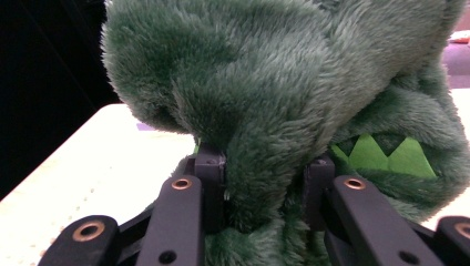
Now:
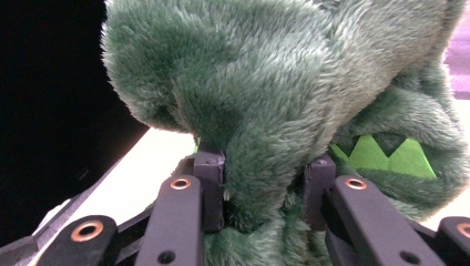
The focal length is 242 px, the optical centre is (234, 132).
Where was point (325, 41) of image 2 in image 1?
moved
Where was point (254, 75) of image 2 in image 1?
moved
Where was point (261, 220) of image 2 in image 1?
moved
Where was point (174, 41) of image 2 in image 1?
moved
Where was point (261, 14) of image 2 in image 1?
moved
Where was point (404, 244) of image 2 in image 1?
on the gripper
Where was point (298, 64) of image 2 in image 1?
moved
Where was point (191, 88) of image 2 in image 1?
moved
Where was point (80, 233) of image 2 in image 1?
on the gripper
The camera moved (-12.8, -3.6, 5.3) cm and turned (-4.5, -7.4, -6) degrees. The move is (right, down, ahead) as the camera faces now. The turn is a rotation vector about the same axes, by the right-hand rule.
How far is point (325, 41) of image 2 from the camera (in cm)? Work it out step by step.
Same point in image 1: it moved, so can't triangulate
Depth ≈ 6.4 cm
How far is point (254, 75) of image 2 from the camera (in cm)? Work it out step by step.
Same point in image 1: it moved, so can't triangulate
Depth ≈ 6.8 cm
